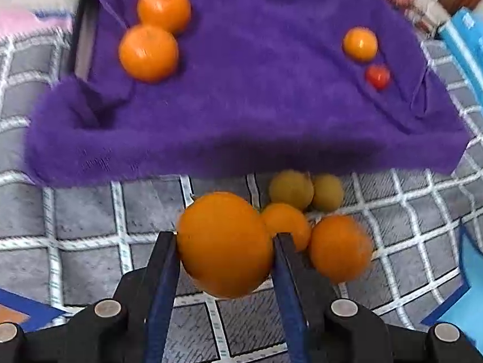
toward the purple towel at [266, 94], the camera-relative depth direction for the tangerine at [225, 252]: farther
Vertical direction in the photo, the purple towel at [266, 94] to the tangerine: down.
